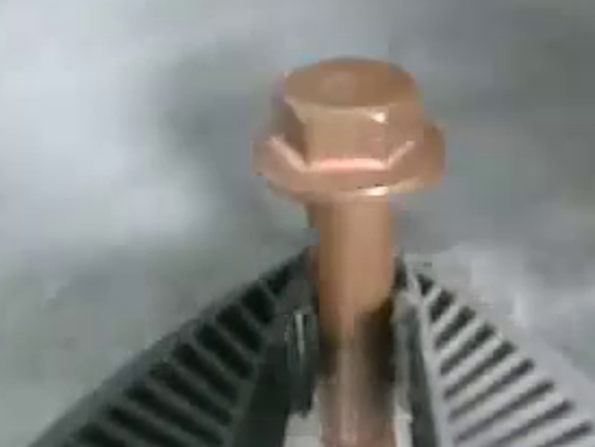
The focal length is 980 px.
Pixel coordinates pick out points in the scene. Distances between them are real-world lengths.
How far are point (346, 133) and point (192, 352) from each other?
3.0cm

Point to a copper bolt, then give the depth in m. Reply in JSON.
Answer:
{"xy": [350, 139], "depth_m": 0.112}

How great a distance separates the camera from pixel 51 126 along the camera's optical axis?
0.481 ft

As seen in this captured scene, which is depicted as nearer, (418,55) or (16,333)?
(418,55)

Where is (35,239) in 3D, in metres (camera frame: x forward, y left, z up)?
(0.152, 0.040, -0.002)

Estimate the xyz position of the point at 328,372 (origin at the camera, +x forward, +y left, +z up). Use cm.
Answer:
(13.0, -0.4, -1.9)

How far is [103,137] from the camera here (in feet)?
0.476

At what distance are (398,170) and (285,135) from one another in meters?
0.014

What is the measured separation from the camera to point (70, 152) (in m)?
0.147

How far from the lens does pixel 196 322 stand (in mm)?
119

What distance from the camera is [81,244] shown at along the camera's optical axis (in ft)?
0.495

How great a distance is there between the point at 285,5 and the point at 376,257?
3.8 centimetres

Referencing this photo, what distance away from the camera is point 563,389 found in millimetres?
101

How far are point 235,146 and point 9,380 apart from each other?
0.178ft

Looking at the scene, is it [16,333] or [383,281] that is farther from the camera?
[16,333]

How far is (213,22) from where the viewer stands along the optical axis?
13.6 centimetres

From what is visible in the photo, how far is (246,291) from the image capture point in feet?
0.410

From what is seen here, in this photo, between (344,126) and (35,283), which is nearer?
(344,126)
